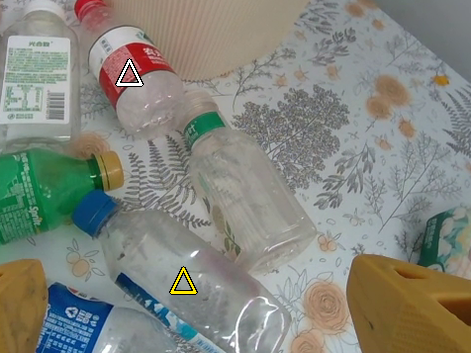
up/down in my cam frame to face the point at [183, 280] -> Down.
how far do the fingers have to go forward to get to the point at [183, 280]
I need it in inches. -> 4.6 inches.
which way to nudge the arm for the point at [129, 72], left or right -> Left.
